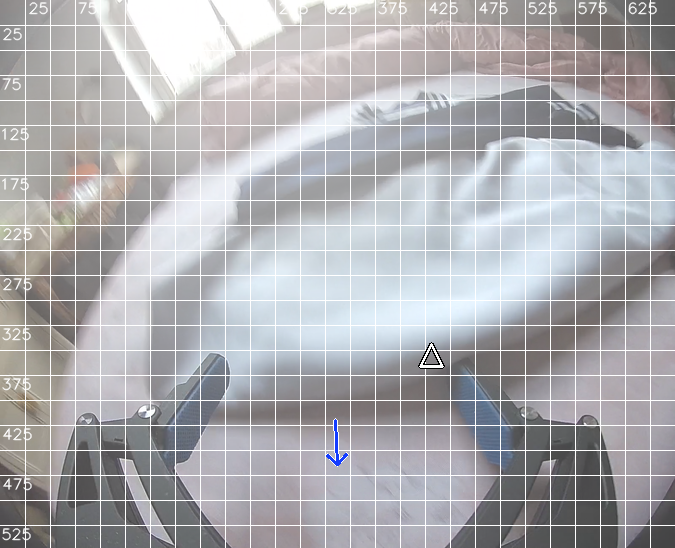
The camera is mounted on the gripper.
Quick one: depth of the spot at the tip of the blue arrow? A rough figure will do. 89 millimetres.
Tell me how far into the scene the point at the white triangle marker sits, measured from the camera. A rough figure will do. 97 millimetres.
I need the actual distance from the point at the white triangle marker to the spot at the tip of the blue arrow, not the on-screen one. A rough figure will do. 61 millimetres.
